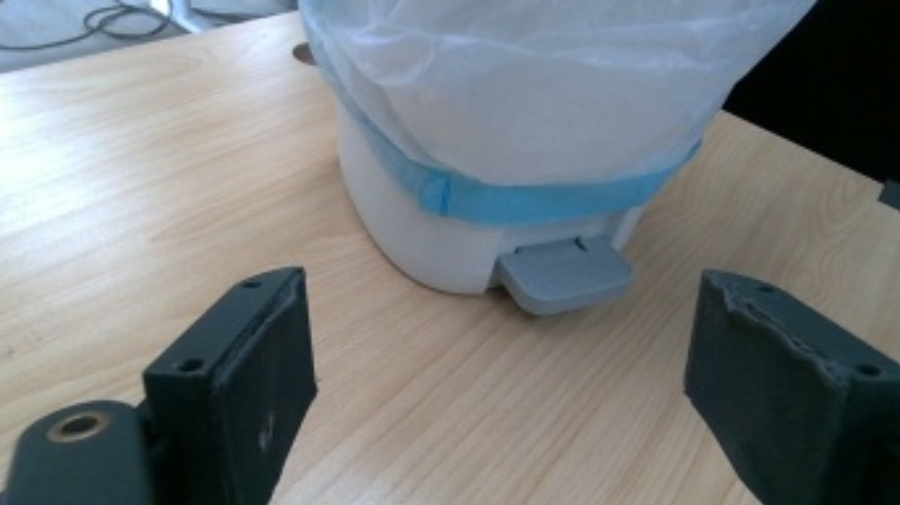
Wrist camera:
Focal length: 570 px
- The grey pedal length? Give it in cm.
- 7.0 centimetres
